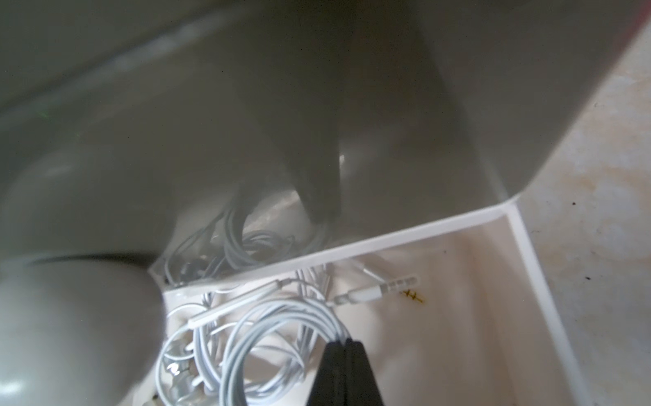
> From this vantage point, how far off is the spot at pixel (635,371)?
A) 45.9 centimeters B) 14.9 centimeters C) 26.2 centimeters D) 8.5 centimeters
B
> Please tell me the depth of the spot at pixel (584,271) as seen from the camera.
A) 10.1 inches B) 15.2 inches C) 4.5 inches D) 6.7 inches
D
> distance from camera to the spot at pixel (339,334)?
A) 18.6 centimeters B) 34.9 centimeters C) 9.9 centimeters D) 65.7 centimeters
C
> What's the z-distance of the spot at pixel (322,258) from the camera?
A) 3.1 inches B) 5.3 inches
A
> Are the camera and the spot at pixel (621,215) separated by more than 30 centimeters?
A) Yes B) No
B
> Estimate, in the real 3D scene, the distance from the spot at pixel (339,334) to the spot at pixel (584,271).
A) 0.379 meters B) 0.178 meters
B
